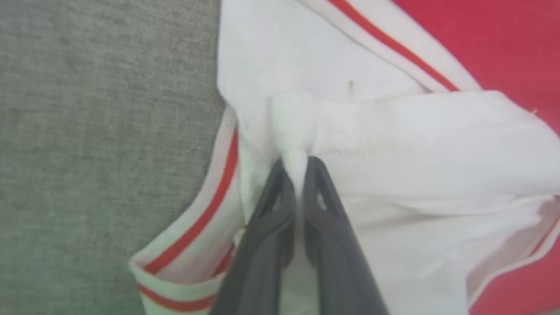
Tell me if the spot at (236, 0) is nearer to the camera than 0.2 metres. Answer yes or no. Yes
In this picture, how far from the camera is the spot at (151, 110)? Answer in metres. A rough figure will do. 0.10 metres
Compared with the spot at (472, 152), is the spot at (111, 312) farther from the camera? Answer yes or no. No
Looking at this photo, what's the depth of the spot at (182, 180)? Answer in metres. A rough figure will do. 0.10 metres
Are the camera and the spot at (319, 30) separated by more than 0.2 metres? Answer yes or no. No
